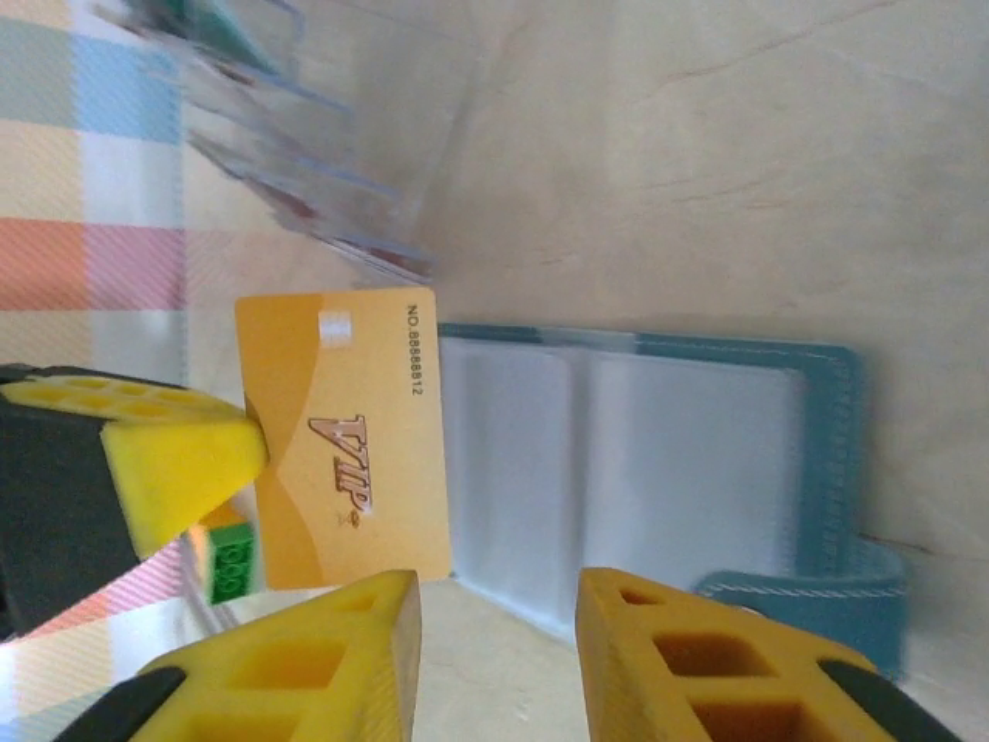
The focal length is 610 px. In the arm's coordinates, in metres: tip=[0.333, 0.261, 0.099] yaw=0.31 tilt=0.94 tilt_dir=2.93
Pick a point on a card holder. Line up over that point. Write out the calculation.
Card holder: at (685, 462)
Spot straight below the gripper: (745, 511)
Gap right in the image: about -0.017 m
Gap up in the image: about 0.009 m
Image right, in the arm's axes = (cos(yaw), sin(yaw)) = (cos(0.31), sin(0.31)) = (0.952, 0.305)
Image up, in the arm's axes = (-sin(yaw), cos(yaw)) = (-0.305, 0.952)
Move = gap right * image right + gap up * image up = -0.017 * (0.952, 0.305) + 0.009 * (-0.305, 0.952) = (-0.019, 0.003) m
Goal = tip + move = (0.333, 0.261) + (-0.019, 0.003) = (0.314, 0.264) m
Distance to move = sqrt((-0.019)^2 + 0.003^2) = 0.019 m
Lined up before the move (within 0.02 m)? 0.019 < 0.02, so yes
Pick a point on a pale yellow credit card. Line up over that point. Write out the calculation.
Pale yellow credit card: at (337, 367)
Spot straight below the gripper: (745, 511)
Gap right in the image: about -0.081 m
Gap up in the image: about 0.034 m
Image right, in the arm's axes = (cos(yaw), sin(yaw)) = (cos(0.31), sin(0.31)) = (0.952, 0.305)
Image up, in the arm's axes = (-sin(yaw), cos(yaw)) = (-0.305, 0.952)
Move = gap right * image right + gap up * image up = -0.081 * (0.952, 0.305) + 0.034 * (-0.305, 0.952) = (-0.087, 0.008) m
Goal = tip + move = (0.333, 0.261) + (-0.087, 0.008) = (0.246, 0.269) m
Distance to move = sqrt((-0.087)^2 + 0.008^2) = 0.087 m
Lined up before the move (within 0.02 m)? 0.087 >= 0.02, so no
